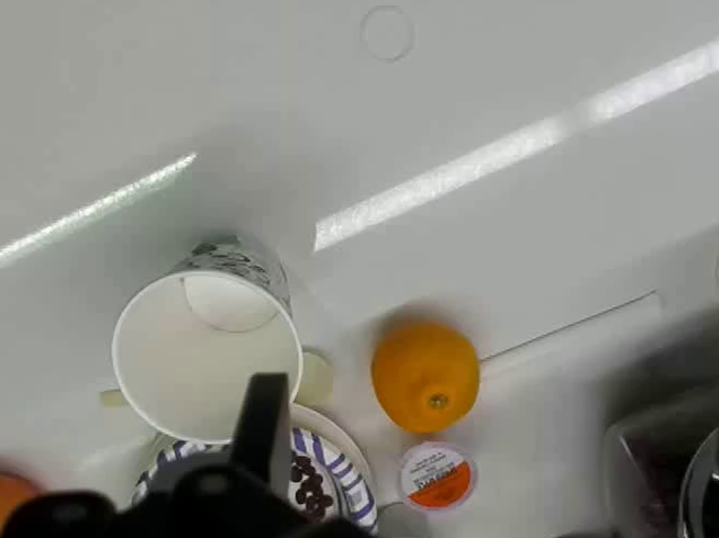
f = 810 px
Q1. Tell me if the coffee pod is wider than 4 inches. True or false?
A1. False.

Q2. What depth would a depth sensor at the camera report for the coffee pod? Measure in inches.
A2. About 18.6 inches.

